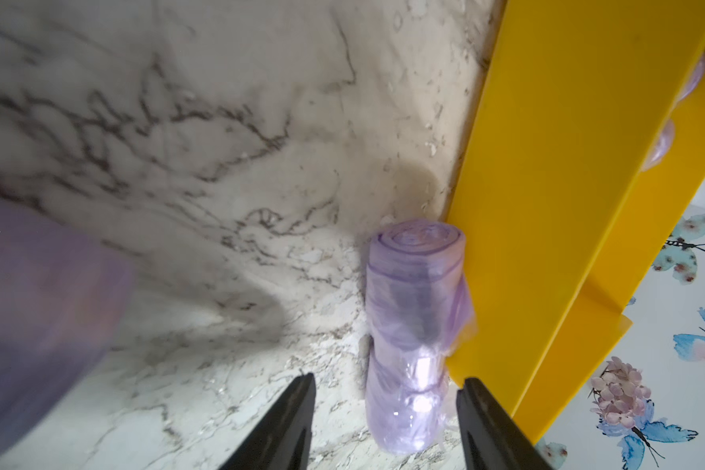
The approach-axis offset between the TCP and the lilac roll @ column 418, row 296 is 0.4 inches.
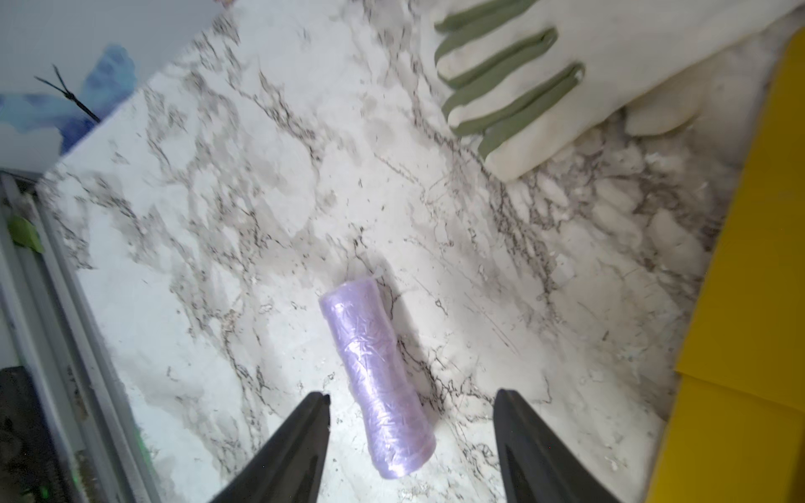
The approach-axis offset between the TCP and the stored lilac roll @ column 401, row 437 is 1.1 inches.
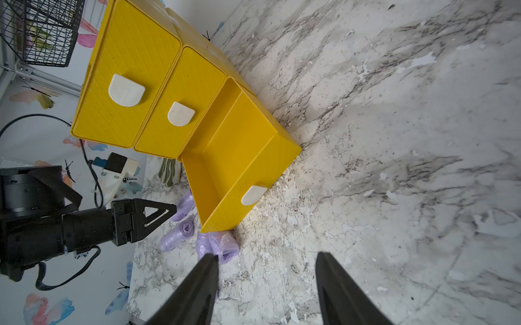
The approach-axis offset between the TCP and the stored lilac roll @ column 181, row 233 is 8.4 inches.
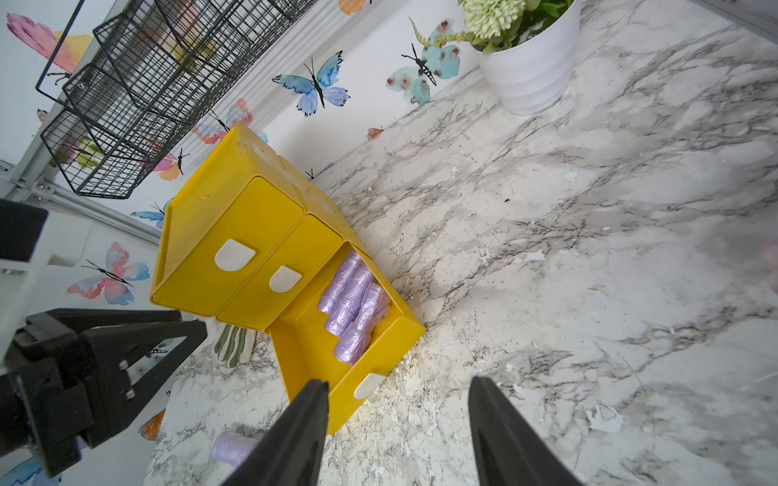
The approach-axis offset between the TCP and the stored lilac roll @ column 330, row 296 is 10.8 inches.
